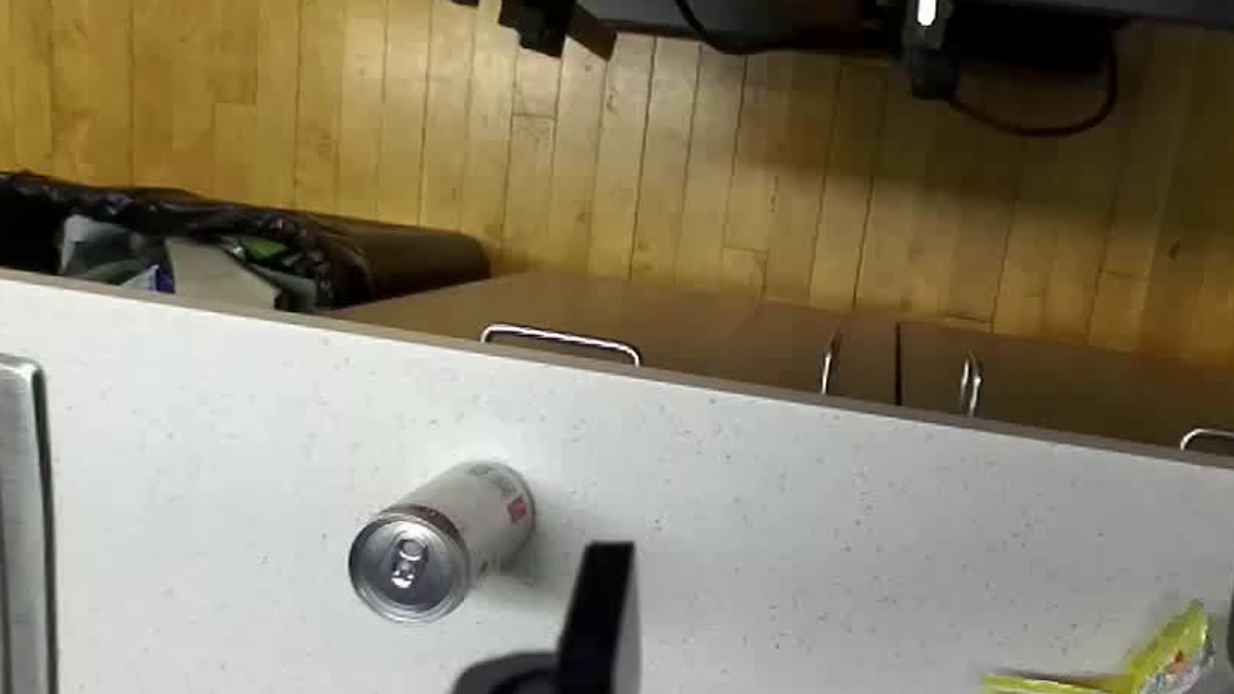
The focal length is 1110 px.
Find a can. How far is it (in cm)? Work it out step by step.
Location: (438, 540)
Edges: (405, 498), (480, 581)
Span in the image = sqrt((480 - 405)^2 + (581 - 498)^2) = 112 px
Actual span ≈ 5.3 cm
Distance from the camera = focal length * actual span / span in the image = 1110 * 5.3 / 112 = 52.5 cm
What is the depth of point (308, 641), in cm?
63.3
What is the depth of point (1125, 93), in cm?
129.8
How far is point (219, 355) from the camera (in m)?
0.598
